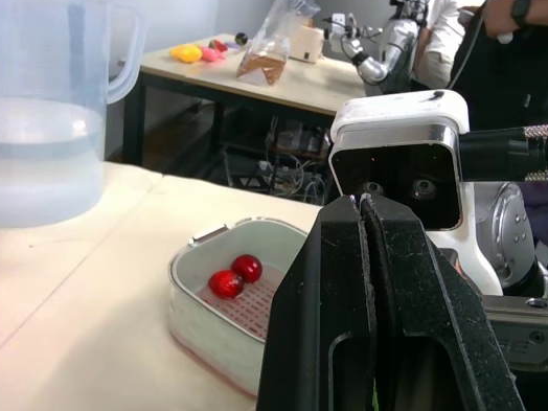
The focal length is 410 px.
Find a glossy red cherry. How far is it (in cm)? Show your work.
Pixel: (247, 266)
Edge pixels: (238, 257), (258, 278)
Apparent size = sqrt((258 - 238)^2 + (278 - 257)^2) = 29 px
Real size: about 3.0 cm
Distance = focal length * real size / apparent size = 410 * 3.0 / 29 = 42.4 cm
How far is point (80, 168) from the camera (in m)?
0.49
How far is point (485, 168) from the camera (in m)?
0.13
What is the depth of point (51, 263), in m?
0.42
